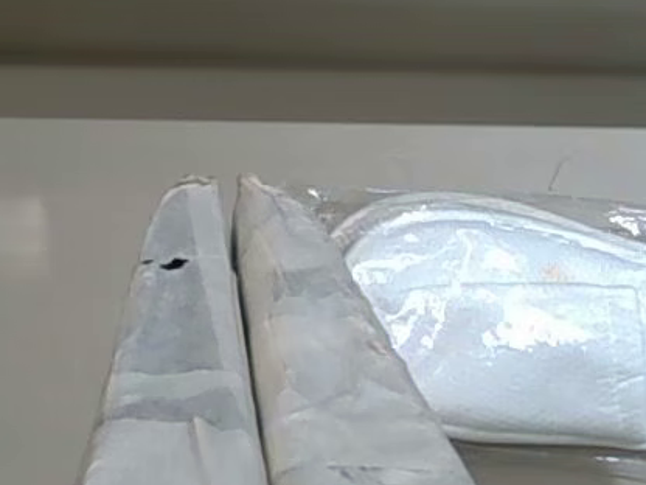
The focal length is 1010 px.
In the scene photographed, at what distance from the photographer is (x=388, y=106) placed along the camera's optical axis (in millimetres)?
586

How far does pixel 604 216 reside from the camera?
0.58 m

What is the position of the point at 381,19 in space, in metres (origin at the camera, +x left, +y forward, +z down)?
(-0.028, 0.528, -0.113)

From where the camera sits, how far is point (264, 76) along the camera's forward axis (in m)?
0.58

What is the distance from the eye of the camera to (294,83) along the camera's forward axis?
58.0 centimetres

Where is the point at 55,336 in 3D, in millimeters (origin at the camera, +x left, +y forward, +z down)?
(140, 516, 49)

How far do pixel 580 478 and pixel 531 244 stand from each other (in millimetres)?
123

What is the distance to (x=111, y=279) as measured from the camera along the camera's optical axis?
0.53 meters

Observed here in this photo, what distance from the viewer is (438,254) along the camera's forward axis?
520 millimetres

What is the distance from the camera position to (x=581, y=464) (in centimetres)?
54.8

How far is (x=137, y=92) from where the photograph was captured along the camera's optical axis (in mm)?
561

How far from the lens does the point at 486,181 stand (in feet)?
1.92

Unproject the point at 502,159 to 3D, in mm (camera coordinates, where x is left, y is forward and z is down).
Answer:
(-97, 589, -46)
